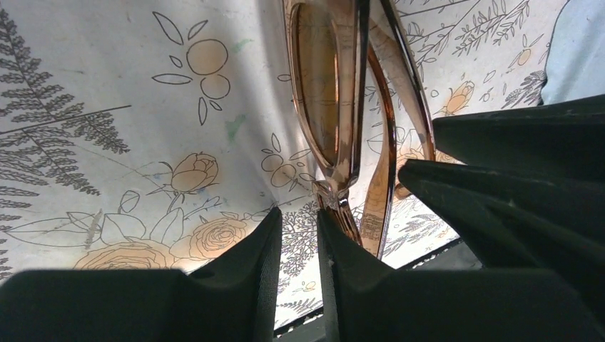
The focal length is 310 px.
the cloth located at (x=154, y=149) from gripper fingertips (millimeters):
72
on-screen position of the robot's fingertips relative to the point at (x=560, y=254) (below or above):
above
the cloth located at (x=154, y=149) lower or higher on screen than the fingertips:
higher
